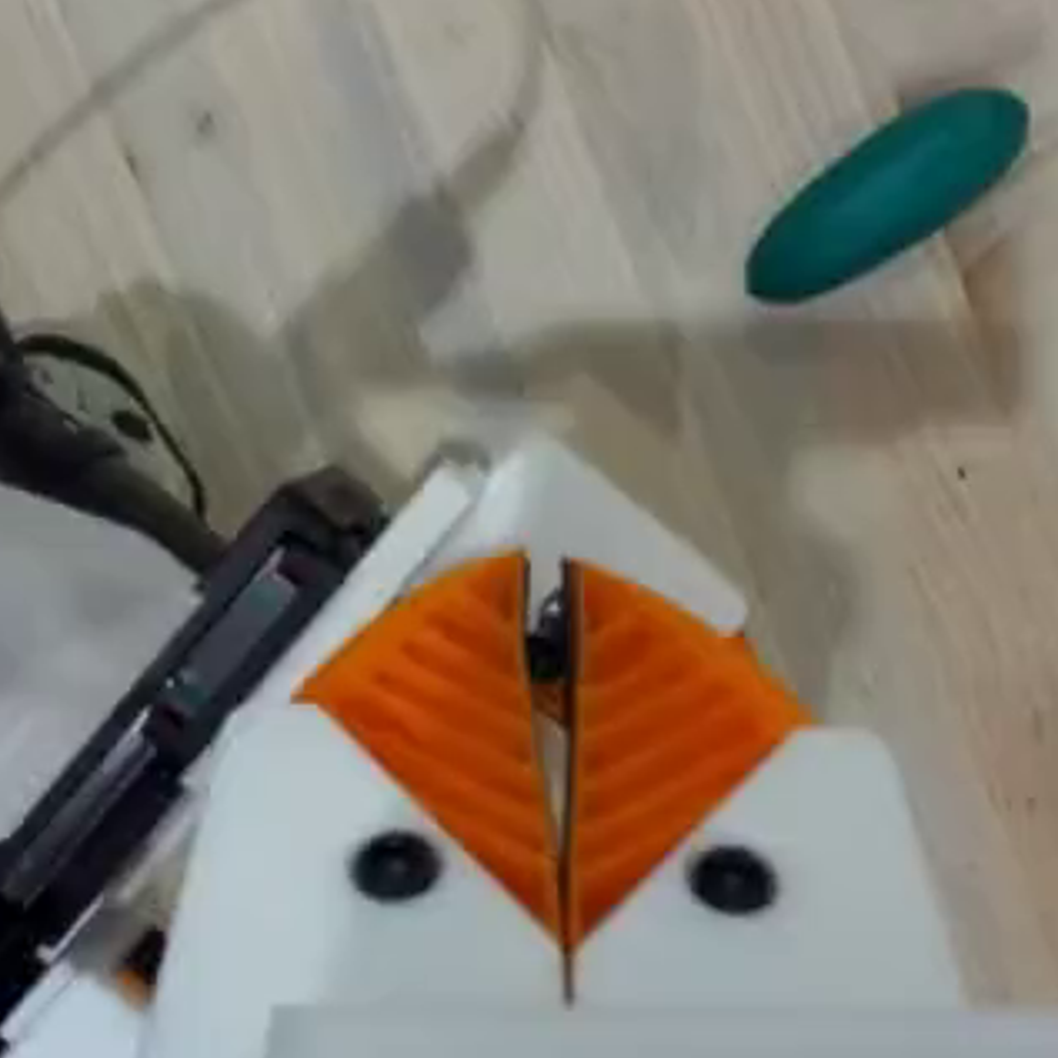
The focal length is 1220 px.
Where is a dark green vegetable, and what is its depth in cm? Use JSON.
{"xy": [892, 198], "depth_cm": 34.7}
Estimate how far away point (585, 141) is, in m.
0.380
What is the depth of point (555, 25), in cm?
37.6
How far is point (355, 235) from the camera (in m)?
0.390
